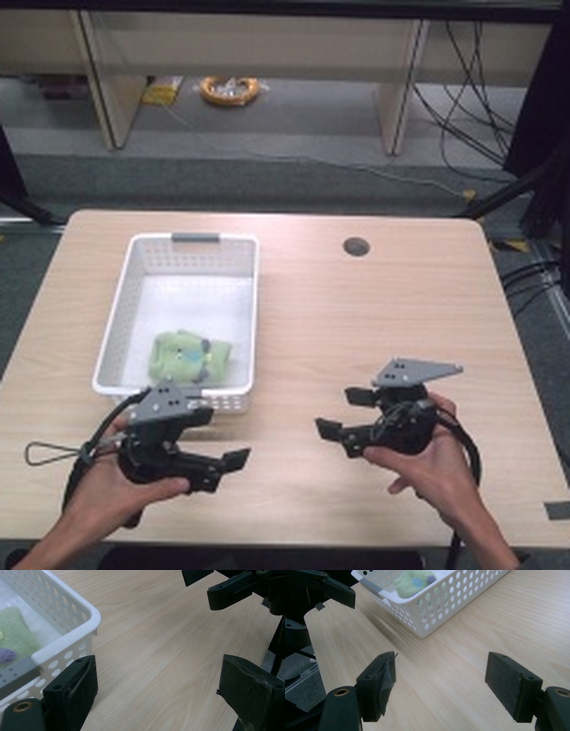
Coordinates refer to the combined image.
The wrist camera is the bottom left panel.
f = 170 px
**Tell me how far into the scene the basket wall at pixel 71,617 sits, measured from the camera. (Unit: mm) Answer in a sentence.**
Relative to the camera, the basket wall at pixel 71,617 sits at a depth of 180 mm.

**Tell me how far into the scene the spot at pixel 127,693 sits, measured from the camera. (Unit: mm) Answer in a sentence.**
Relative to the camera, the spot at pixel 127,693 sits at a depth of 198 mm.

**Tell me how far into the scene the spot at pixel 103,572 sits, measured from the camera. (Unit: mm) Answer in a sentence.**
Relative to the camera, the spot at pixel 103,572 sits at a depth of 342 mm.

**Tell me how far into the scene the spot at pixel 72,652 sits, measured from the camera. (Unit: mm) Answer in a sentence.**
Relative to the camera, the spot at pixel 72,652 sits at a depth of 154 mm.

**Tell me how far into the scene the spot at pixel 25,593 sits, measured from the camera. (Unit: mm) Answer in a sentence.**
Relative to the camera, the spot at pixel 25,593 sits at a depth of 232 mm.

